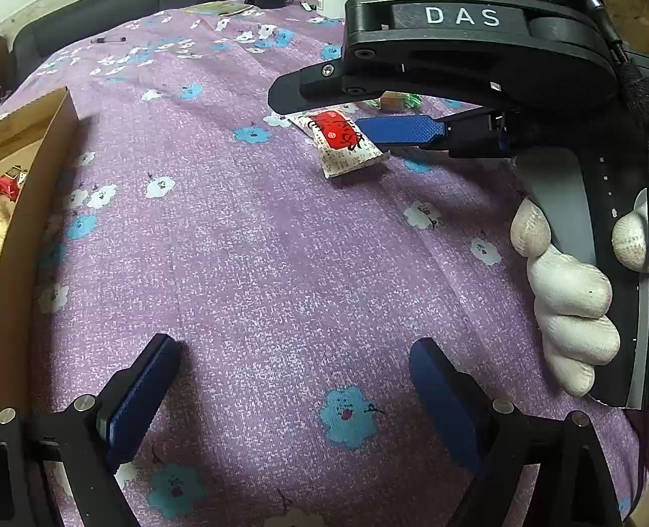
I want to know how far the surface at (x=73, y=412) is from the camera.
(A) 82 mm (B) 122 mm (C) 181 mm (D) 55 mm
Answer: (D)
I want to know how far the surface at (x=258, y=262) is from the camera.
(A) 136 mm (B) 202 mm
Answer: (A)
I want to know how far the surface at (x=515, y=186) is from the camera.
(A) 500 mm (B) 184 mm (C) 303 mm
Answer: (B)
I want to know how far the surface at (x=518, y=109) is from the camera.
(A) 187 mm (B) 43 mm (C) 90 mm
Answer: (C)
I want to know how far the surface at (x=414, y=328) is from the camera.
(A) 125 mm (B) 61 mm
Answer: (A)
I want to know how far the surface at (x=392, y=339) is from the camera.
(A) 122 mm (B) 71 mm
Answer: (A)
